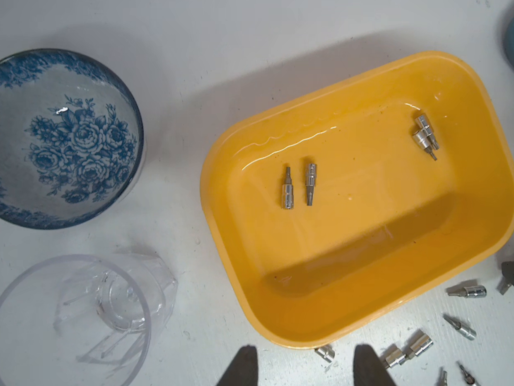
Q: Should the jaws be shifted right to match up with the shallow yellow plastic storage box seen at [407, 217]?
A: yes
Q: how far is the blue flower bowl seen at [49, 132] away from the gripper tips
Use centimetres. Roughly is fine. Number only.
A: 25
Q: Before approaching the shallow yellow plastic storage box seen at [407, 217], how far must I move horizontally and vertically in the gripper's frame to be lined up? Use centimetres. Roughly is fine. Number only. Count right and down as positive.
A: (13, 7)
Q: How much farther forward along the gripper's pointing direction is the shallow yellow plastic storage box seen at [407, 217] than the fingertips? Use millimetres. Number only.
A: 181
